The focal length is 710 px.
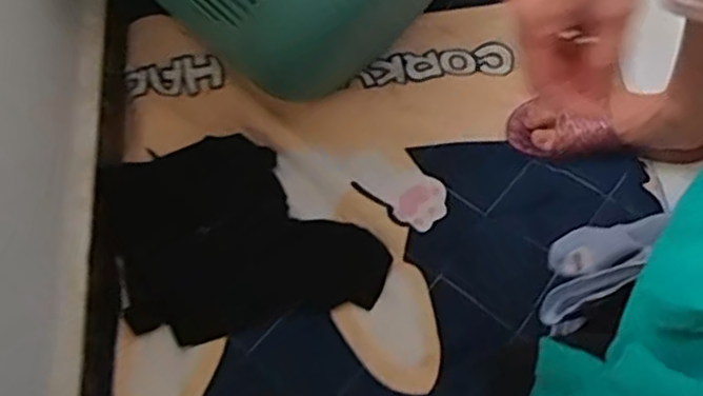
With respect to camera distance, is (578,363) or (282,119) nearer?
(578,363)

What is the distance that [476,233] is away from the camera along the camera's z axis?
2.430 feet

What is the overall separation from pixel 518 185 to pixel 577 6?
0.43m

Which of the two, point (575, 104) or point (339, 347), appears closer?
point (575, 104)

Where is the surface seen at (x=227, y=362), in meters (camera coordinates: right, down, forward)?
(-0.119, 0.158, 0.683)

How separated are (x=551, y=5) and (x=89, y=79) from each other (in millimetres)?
567

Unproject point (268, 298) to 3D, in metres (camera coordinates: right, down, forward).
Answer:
(-0.083, 0.101, 0.713)

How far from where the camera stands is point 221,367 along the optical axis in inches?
26.79

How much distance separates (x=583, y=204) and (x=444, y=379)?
0.784ft

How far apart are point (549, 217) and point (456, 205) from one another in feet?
0.32

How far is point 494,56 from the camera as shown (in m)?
0.84

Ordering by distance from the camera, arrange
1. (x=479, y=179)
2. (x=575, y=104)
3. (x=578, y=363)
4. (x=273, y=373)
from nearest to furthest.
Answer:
1. (x=575, y=104)
2. (x=578, y=363)
3. (x=273, y=373)
4. (x=479, y=179)

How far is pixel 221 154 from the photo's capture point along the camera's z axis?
776 mm

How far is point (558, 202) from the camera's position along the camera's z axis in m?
0.75

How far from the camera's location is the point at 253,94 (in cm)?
80.8

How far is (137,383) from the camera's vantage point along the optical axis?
0.67 metres

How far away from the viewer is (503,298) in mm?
700

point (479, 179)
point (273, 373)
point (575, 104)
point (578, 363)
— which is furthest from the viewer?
point (479, 179)

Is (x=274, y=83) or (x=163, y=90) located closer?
(x=274, y=83)

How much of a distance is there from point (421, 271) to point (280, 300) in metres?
0.14

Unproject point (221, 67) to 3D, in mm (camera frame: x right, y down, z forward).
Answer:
(-149, -149, 813)

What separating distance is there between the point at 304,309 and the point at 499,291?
0.637 feet

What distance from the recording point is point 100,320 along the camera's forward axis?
68.6cm
